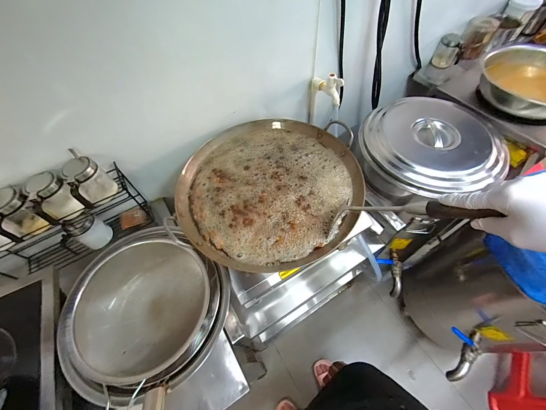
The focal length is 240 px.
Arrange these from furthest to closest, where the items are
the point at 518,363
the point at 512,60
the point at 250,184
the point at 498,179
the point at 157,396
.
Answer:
the point at 518,363 > the point at 512,60 > the point at 498,179 > the point at 250,184 > the point at 157,396

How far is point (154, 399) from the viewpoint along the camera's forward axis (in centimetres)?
42.7

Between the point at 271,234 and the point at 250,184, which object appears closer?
the point at 271,234

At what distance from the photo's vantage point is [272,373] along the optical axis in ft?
3.863

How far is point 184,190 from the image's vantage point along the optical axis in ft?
2.109

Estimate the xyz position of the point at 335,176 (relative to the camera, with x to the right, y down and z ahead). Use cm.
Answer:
(16.4, -7.6, 64.1)

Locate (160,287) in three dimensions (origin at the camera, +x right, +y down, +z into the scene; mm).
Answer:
(-291, 212, 632)

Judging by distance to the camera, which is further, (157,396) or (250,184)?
(250,184)

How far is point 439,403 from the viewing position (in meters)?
1.072

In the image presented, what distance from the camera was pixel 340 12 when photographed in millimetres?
665

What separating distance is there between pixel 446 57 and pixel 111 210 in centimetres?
137.7

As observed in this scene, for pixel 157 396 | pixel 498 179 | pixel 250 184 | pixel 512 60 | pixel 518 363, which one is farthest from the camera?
pixel 518 363

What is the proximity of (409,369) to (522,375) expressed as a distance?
1.346 feet

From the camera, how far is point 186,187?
2.131 ft

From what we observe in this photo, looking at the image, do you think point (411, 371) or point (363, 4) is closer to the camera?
point (363, 4)

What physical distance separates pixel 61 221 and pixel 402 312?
144.5 centimetres

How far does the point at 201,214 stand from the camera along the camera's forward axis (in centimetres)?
60.9

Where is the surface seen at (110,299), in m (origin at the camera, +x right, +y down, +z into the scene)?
(-0.399, 0.230, 0.600)

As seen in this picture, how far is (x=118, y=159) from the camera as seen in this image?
2.269 ft

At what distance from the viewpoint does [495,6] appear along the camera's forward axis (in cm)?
99.4

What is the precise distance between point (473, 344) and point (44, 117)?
148.6cm

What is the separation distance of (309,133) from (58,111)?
2.368 ft

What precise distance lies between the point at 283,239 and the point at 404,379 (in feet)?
3.475
